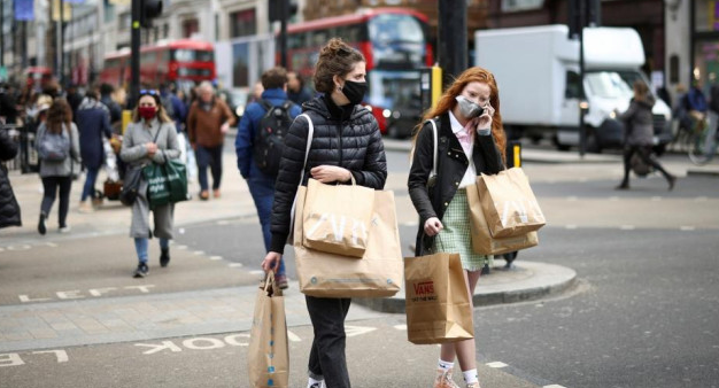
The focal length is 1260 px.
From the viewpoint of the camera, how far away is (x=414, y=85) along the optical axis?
38.9m

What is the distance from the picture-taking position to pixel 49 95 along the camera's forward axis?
65.9 ft

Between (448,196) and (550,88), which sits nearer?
(448,196)

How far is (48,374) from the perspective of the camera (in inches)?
272

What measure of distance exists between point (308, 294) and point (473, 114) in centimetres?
126

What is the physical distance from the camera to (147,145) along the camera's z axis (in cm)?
1070

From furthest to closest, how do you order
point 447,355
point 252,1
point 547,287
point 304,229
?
point 252,1 > point 547,287 > point 447,355 > point 304,229

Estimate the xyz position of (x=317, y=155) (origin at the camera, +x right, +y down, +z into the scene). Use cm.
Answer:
(-19, -17, 567)

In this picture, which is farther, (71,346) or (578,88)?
(578,88)

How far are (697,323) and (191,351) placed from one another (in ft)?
10.8

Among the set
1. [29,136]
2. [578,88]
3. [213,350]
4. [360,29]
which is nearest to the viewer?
[213,350]

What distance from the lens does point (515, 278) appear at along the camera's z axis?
384 inches

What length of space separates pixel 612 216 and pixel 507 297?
21.4 feet

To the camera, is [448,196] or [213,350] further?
[213,350]

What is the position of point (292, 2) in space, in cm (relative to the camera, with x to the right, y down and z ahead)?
(-123, -351, 2303)

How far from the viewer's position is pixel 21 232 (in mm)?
14441

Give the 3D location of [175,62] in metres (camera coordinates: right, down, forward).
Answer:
(-7.48, -5.33, 50.81)

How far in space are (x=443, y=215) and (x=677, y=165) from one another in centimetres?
2009

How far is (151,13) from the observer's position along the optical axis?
53.0ft

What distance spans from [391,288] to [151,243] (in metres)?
8.25

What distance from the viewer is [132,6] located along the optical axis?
15937 mm

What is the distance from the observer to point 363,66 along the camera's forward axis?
5.60m

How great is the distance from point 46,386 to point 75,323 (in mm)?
1913
